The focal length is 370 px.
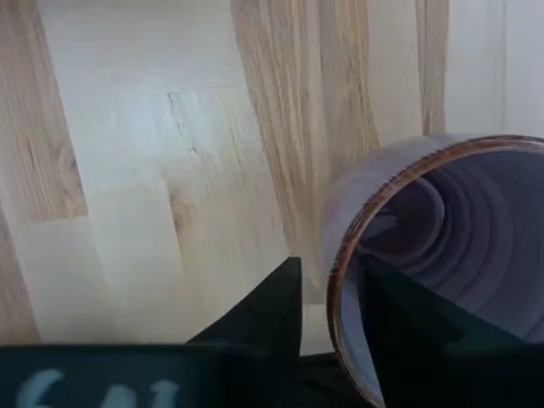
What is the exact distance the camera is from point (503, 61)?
0.184 metres

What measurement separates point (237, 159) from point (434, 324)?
15.0cm

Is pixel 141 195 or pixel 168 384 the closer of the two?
pixel 168 384

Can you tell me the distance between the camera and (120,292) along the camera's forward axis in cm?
21.4

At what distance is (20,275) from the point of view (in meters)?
0.213

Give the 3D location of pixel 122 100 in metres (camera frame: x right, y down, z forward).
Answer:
(-0.076, -0.053, 0.193)

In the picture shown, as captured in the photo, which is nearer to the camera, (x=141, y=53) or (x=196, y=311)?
(x=141, y=53)

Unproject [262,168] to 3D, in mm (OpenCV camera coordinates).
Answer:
(-5, -19, 198)

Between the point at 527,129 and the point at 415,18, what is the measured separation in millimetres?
86

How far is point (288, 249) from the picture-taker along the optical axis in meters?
0.207

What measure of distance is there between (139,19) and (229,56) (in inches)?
1.84

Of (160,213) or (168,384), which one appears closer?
(168,384)

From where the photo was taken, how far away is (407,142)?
18.7cm

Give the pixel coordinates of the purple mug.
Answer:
[494,261]

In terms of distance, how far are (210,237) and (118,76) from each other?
9.5cm

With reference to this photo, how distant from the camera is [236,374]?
3.7 cm

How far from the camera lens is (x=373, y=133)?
0.193m

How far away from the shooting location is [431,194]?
16.8cm
